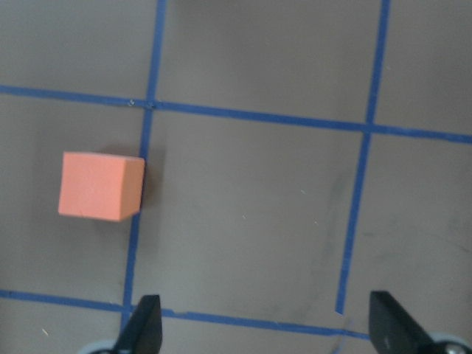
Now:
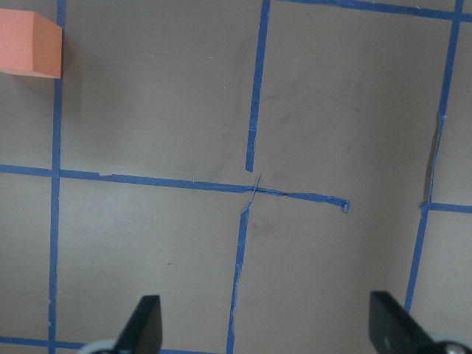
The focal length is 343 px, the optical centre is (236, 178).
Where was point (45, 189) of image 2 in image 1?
[114, 325]
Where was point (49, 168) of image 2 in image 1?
[120, 303]
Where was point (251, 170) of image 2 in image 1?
[341, 312]
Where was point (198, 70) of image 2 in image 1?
[287, 204]
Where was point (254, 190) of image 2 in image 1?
[343, 334]
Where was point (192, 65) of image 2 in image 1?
[282, 199]
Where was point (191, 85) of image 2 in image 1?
[279, 220]
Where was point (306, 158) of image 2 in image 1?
[404, 300]
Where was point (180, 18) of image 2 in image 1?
[271, 149]
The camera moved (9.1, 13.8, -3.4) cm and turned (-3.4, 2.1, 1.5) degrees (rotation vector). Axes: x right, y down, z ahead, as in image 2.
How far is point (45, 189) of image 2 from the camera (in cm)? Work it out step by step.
Same point in image 1: (114, 325)
Lens distortion: small
Corrected for the turn = (114, 325) rotated by (3.4, -2.1, -1.5) degrees = (106, 307)
Parallax in y = 307 - 189 = 118 px
Pixels from centre = 307 - 178 = 129 px
Depth = (focal length * move down - pixels from centre * move ahead) / parallax = (343 * 13.8 - 129 * (-3.4)) / 118 = (4733.4 - (-438.6)) / 118 = 5172 / 118 = 43.8 cm
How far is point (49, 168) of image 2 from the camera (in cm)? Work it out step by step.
Same point in image 1: (120, 303)
Lens distortion: small
Corrected for the turn = (120, 303) rotated by (3.4, -2.1, -1.5) degrees = (111, 285)
Parallax in y = 285 - 168 = 117 px
Pixels from centre = 285 - 178 = 107 px
Depth = (focal length * move down - pixels from centre * move ahead) / parallax = (343 * 13.8 - 107 * (-3.4)) / 117 = (4733.4 - (-363.8)) / 117 = 5097.2 / 117 = 43.6 cm
